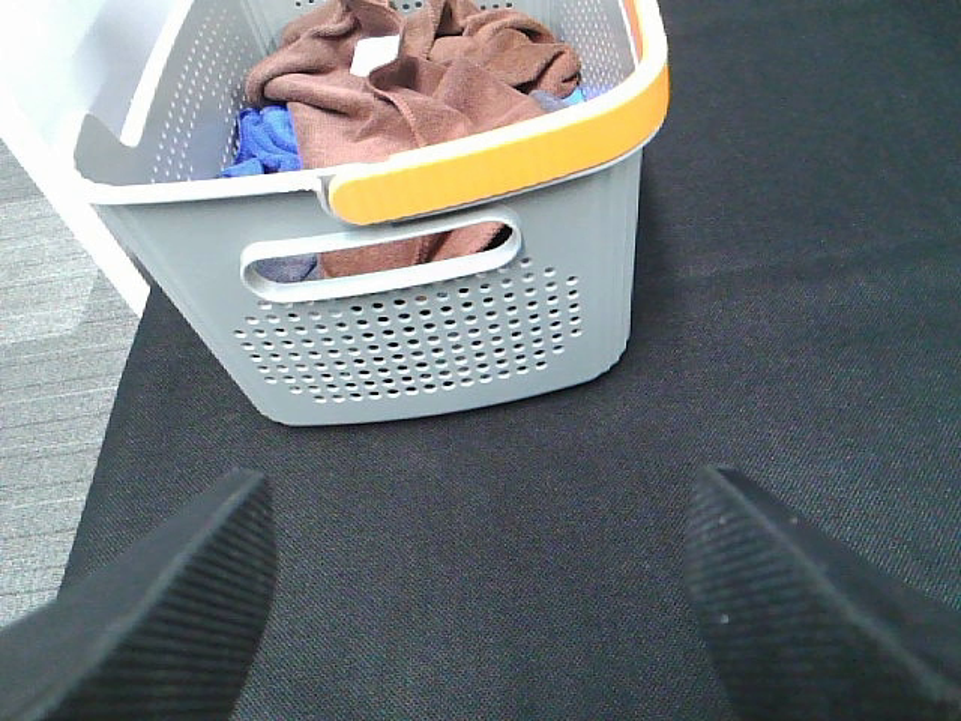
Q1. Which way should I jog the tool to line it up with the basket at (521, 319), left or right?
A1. right

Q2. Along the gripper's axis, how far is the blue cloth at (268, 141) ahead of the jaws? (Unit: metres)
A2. 0.409 m

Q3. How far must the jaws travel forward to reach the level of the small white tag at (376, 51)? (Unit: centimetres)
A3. 42.0 cm

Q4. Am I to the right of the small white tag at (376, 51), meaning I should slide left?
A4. yes

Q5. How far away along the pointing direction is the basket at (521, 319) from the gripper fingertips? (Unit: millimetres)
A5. 241 mm

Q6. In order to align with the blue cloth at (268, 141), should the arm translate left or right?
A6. left

